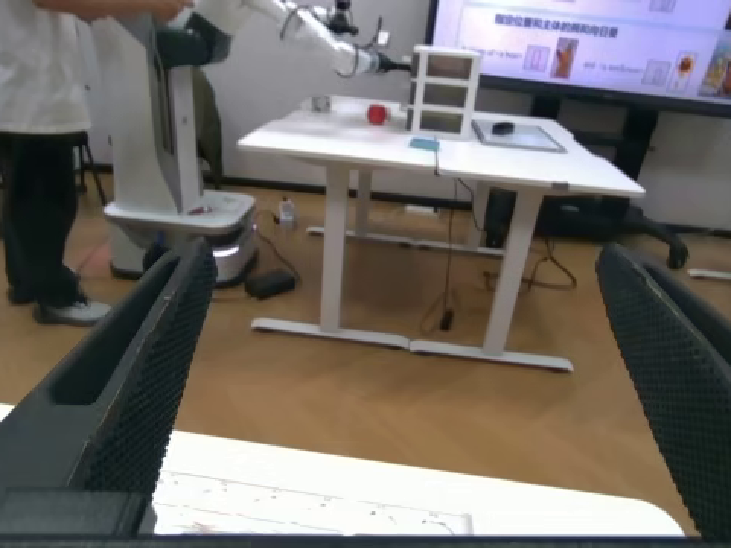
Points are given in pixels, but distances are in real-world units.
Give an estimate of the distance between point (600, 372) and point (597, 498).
Roughly 1.52 m.
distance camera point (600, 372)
Roughly 1.80 m.
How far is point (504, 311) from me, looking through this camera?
Roughly 1.70 m.
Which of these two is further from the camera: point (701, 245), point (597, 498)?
Point (701, 245).
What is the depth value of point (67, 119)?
Roughly 1.52 m.
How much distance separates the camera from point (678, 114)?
Roughly 2.90 m.
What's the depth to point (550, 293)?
Roughly 2.32 m.
